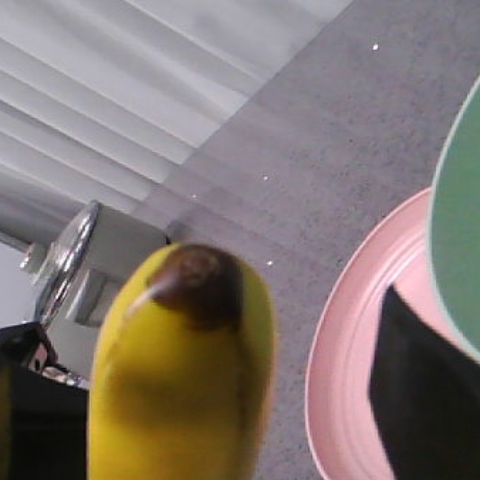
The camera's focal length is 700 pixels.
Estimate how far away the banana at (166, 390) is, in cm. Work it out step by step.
True size ~ 3.4 cm
Opposite edges: (90, 383), (267, 401)
Apparent size = sqrt((267 - 90)**2 + (401 - 383)**2) = 178 px
Distance = focal length * true size / apparent size = 700 * 3.4 / 178 = 13.4 cm
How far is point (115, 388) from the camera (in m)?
0.130
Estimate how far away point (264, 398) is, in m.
0.129
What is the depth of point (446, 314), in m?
0.265
